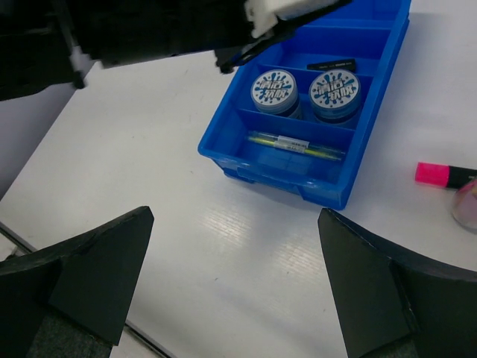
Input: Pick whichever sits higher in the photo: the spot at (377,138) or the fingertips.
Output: The spot at (377,138).
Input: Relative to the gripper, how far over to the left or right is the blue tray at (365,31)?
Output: Right: 6.9 in.
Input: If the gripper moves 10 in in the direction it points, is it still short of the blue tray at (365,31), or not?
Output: Yes.
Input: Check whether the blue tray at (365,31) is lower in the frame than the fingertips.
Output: No.
